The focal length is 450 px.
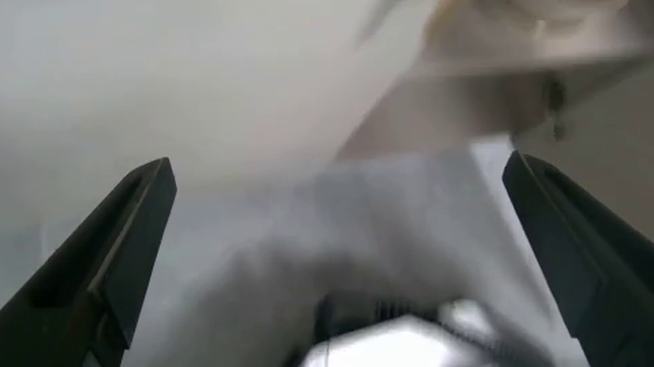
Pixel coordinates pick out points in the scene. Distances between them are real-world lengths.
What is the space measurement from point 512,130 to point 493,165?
0.134 m

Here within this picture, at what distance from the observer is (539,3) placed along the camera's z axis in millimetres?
459

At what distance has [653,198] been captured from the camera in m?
0.593

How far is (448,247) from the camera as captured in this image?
82.5cm

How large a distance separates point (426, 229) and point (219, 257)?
14.78 inches

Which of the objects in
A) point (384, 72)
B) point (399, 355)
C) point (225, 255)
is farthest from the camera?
point (225, 255)

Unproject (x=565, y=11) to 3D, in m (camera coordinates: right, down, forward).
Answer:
(0.244, -0.176, 0.463)

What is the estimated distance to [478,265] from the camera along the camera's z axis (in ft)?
2.732

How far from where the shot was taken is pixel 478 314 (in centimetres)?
57.5

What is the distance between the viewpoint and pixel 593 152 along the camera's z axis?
652 millimetres

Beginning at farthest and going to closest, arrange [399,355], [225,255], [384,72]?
[225,255] > [399,355] > [384,72]

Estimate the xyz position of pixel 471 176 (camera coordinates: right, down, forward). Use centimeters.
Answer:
(27.9, -1.3, 87.4)

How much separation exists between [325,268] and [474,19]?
45.4 centimetres

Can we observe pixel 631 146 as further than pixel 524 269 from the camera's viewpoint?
No

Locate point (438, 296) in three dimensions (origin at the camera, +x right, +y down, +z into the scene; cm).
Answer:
(19.9, 20.3, 80.0)

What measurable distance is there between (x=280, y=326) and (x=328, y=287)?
0.103 metres

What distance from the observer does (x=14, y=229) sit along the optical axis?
531 millimetres

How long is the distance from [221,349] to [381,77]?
0.503 m

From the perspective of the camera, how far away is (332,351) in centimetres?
51.2

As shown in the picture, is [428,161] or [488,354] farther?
[428,161]

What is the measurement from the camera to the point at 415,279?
79.5 centimetres

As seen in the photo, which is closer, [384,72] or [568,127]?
[384,72]

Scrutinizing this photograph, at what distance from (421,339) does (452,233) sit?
13.01 inches
